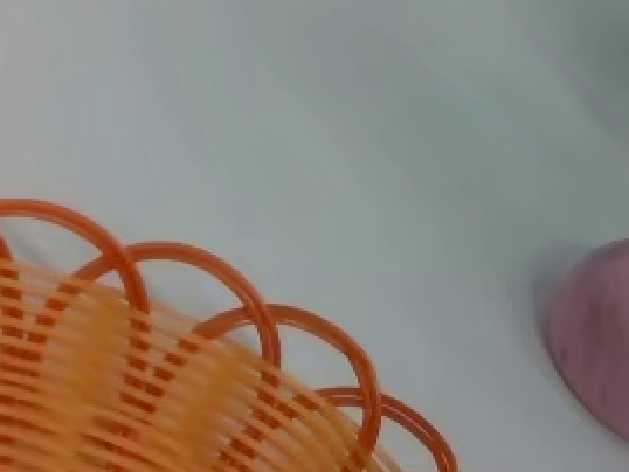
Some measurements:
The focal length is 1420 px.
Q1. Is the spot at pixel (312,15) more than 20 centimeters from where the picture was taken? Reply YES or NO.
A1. YES

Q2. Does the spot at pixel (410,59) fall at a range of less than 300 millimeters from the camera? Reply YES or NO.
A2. NO

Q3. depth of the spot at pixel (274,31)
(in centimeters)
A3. The camera is 44.5 centimeters from the spot at pixel (274,31).

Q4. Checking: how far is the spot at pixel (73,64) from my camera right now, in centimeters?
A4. Roughly 38.6 centimeters from the viewpoint.

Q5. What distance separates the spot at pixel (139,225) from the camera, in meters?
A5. Somewhere near 0.354 meters.

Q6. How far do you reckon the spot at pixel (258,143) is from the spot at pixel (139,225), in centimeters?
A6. About 6.1 centimeters, straight-line.

